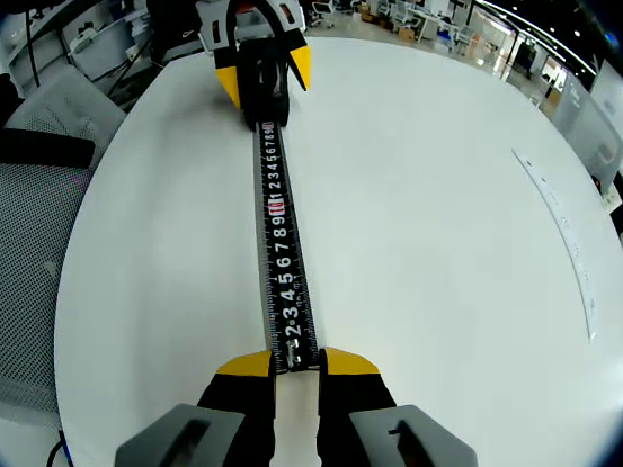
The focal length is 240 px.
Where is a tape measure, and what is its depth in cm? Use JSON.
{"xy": [293, 343], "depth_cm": 11.5}
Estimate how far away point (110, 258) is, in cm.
15.3
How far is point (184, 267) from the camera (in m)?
0.152
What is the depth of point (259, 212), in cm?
16.5
